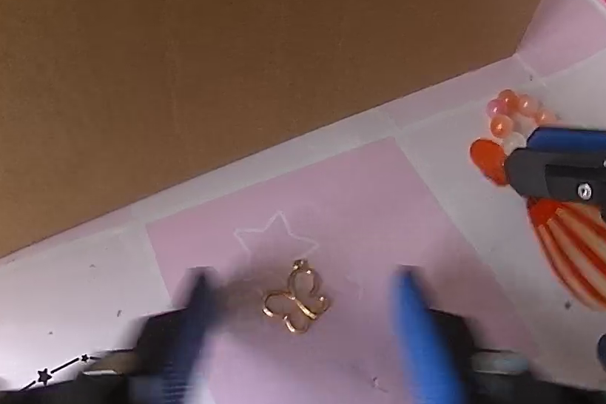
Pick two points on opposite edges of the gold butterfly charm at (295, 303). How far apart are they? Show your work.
True span ≈ 1.7 cm
Endpoints: (281, 320), (319, 276)
Span in pixels = √((319 − 281)² + (320 − 276)²) = 58 px
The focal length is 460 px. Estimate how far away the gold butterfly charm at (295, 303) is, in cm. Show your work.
Depth = focal length × true span ÷ span in pixels = 460 × 1.7 ÷ 58 = 13.5 cm
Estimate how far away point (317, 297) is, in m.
0.126
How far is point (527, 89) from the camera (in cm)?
19.3
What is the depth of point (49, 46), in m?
0.079
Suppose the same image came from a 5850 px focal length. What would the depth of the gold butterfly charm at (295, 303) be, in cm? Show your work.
Depth = focal length × true span ÷ span in pixels = 5850 × 1.7 ÷ 58 = 171.5 cm
